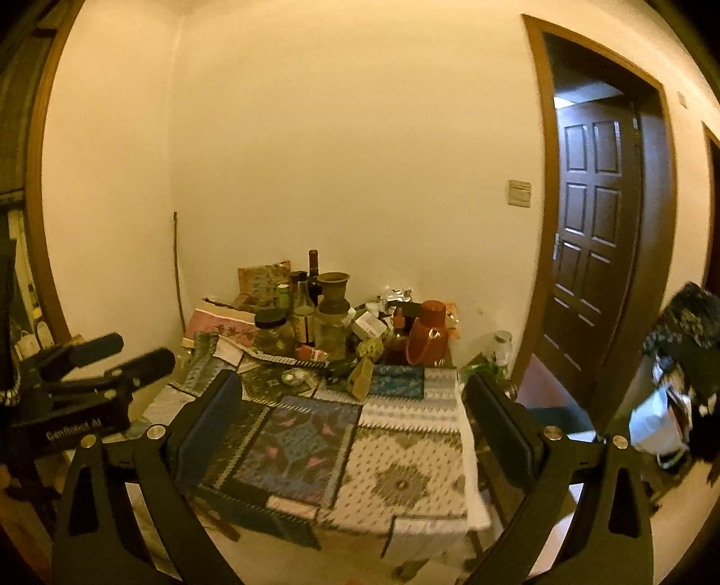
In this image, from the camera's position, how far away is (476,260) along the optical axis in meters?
0.886

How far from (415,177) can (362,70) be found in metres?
0.437

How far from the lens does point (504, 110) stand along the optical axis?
26.33 inches

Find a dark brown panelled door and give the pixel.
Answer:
(593,239)

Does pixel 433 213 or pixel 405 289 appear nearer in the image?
pixel 433 213

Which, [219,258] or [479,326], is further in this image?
[219,258]

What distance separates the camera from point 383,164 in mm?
834

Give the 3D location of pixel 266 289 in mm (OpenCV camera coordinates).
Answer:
(-329, -34, 1043)

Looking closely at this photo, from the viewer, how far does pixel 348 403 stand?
0.619 meters

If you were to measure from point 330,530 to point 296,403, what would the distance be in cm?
32.6

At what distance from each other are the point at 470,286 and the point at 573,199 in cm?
129.3

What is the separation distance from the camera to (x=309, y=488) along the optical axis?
0.400 m

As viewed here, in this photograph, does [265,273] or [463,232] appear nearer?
[463,232]

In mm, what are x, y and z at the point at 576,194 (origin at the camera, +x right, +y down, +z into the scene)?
(1483, -687, 1284)

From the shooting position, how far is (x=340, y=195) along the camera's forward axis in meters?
0.900

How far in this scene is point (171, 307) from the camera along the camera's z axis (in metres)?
1.119

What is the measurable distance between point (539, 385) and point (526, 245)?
129.4 centimetres

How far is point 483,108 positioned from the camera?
686 millimetres
